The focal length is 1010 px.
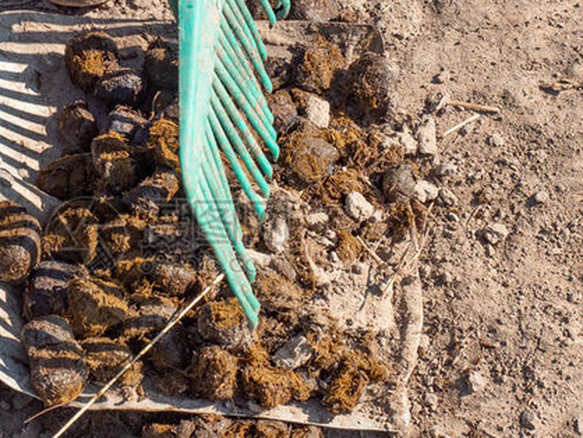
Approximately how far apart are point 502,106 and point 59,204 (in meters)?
1.44

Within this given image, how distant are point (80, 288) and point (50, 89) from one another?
0.75 m

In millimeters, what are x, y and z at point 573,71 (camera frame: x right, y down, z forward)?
(901, -473, 3385)

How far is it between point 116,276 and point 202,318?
0.89ft

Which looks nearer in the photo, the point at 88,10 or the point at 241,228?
the point at 241,228

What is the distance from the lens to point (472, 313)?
2.96 m

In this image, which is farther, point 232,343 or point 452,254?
point 452,254

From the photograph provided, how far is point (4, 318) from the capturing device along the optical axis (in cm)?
265

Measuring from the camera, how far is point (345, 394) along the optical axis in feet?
8.69

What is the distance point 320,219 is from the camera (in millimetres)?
2897

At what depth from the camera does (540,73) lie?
11.1 ft

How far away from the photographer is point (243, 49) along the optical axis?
10.2ft

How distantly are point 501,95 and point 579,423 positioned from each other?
1.08 m

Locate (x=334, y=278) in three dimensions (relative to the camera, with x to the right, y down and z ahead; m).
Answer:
(0.12, 0.17, 2.86)

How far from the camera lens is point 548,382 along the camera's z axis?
9.43ft

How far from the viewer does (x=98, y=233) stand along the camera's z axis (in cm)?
267

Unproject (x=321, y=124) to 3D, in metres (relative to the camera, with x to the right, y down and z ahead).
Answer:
(0.09, -0.28, 3.05)

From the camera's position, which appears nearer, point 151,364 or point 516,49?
point 151,364

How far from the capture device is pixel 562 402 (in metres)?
2.85

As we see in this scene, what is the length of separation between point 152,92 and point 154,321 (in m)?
0.75

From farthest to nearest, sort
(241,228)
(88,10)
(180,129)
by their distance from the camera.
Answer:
(88,10) → (241,228) → (180,129)

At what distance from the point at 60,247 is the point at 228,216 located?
0.49 meters

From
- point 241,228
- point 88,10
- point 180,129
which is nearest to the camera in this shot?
point 180,129
